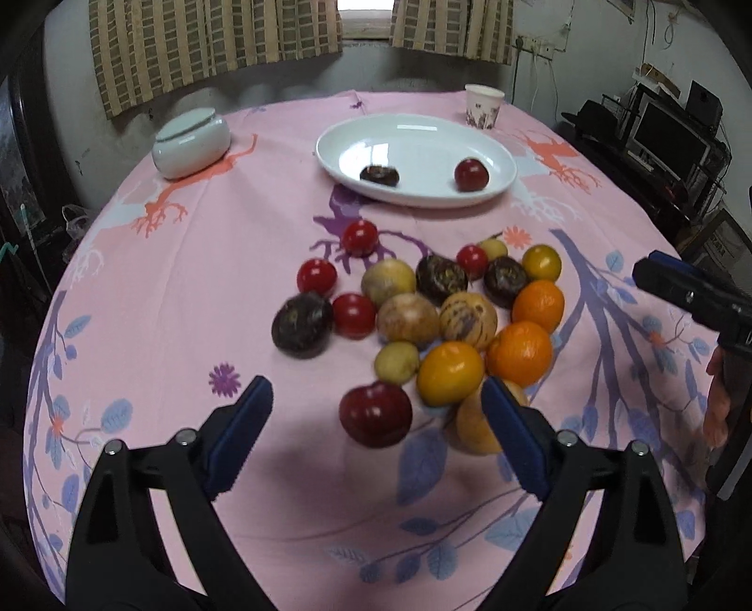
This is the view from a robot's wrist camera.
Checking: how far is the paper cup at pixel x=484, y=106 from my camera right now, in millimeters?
392 mm
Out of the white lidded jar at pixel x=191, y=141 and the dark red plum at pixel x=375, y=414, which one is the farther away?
The white lidded jar
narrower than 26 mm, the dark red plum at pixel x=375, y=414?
No
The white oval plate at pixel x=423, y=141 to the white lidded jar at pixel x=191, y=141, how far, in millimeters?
351 mm
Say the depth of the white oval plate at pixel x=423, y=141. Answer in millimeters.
385 mm
